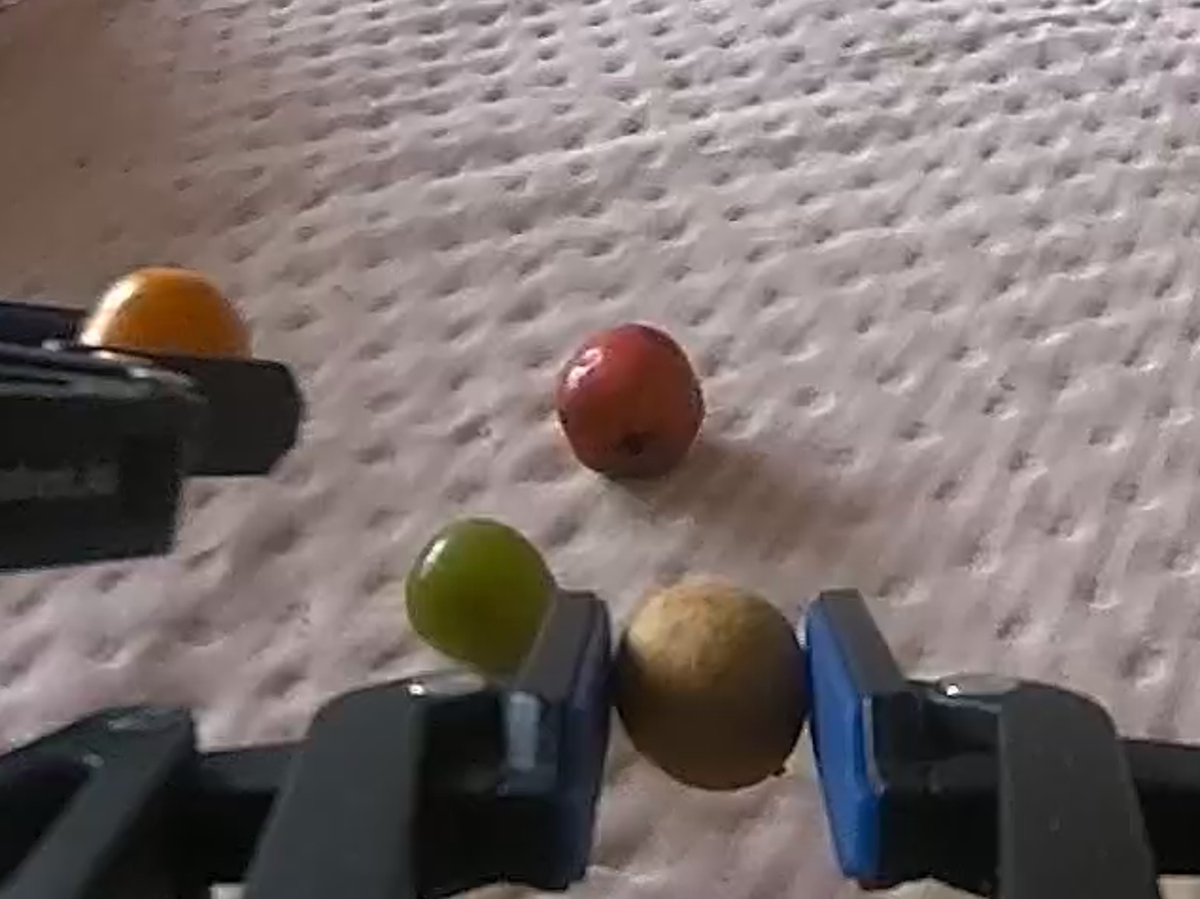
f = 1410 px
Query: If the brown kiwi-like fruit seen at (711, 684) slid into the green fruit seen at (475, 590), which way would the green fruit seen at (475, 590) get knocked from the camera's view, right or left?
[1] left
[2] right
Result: [1]
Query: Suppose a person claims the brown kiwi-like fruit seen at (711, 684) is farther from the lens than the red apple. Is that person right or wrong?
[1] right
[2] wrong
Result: [2]
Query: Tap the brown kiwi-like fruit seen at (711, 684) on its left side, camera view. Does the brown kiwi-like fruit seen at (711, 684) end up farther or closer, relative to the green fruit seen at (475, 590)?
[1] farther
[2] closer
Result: [1]
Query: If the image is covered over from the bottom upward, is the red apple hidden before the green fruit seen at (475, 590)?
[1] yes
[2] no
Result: [2]
